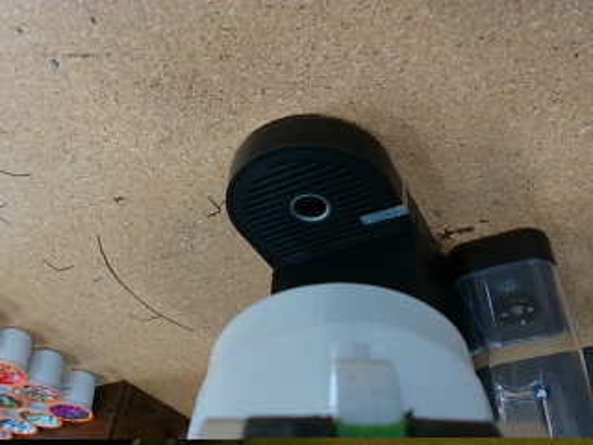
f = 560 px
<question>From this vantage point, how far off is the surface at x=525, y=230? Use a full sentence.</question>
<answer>In this image, the depth of the surface at x=525, y=230 is roughly 44.1 cm.</answer>
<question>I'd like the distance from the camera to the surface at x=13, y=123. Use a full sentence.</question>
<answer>Relative to the camera, the surface at x=13, y=123 sits at a depth of 38.7 cm.</answer>
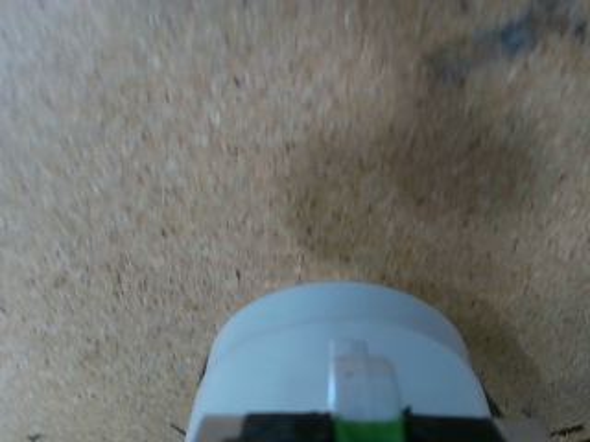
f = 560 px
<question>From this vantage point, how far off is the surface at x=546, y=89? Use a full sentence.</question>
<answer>In this image, the depth of the surface at x=546, y=89 is roughly 17.2 cm.</answer>
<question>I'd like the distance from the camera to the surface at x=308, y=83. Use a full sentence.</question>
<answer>Relative to the camera, the surface at x=308, y=83 sits at a depth of 16.9 cm.</answer>
